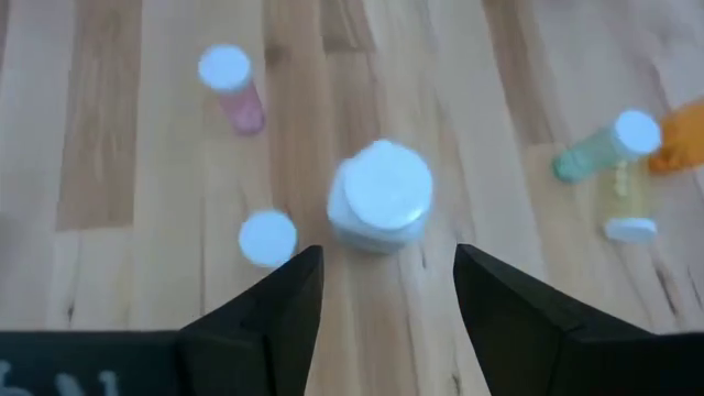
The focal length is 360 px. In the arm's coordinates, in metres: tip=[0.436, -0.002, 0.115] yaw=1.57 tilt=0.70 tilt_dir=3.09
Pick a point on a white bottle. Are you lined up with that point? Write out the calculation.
White bottle: pixel (381, 198)
Going straight down, the gripper lands at: (364, 294)
Offset right in the image ≈ 0.002 m
Offset up in the image ≈ 0.033 m
Image right, in the arm's axes = (cos(yaw), sin(yaw)) = (cos(1.57), sin(1.57)) = (0.001, 1.000)
Image up, in the arm's axes = (-sin(yaw), cos(yaw)) = (-1.000, 0.001)
Move = offset right × image right + offset up × image up = 0.002 × (0.001, 1.000) + 0.033 × (-1.000, 0.001) = (-0.033, 0.002) m
Goal = tip + move = (0.436, -0.002) + (-0.033, 0.002) = (0.403, 0.000) m
Length of the move = √((-0.033)² + 0.002²) = 0.033 m
Lined up (within 0.02 m)? 0.033 ≥ 0.02, so no
